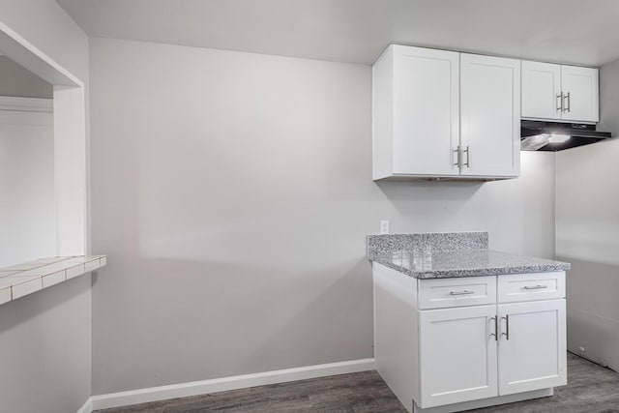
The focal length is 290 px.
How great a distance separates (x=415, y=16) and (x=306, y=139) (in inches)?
39.4

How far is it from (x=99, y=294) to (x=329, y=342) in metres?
1.61

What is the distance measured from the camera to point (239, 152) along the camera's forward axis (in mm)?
2074

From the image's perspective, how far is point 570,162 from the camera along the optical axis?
251 cm

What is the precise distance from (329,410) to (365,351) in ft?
1.87

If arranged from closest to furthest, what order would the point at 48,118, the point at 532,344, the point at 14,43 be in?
the point at 14,43
the point at 532,344
the point at 48,118

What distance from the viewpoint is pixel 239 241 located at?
207cm

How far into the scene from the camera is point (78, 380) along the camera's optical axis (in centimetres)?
173

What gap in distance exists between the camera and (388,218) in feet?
7.55

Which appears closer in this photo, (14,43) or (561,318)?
(14,43)

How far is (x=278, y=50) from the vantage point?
2055 millimetres

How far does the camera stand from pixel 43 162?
2229 millimetres

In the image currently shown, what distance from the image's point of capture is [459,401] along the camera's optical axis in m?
1.69

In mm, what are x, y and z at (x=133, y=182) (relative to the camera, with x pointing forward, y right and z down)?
(1928, -1158, -159)

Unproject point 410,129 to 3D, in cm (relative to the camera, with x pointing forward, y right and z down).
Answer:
(198, 69, -52)

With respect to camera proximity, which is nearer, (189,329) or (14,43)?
(14,43)

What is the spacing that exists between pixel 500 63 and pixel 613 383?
2.40m

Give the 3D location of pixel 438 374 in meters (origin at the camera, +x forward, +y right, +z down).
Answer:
(1.66, 0.74, 0.96)

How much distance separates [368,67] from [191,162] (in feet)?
4.98

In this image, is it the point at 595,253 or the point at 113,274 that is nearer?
the point at 113,274

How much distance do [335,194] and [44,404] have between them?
2.00 metres

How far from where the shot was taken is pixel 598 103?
2344 mm

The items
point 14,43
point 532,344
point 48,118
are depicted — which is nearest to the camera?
point 14,43
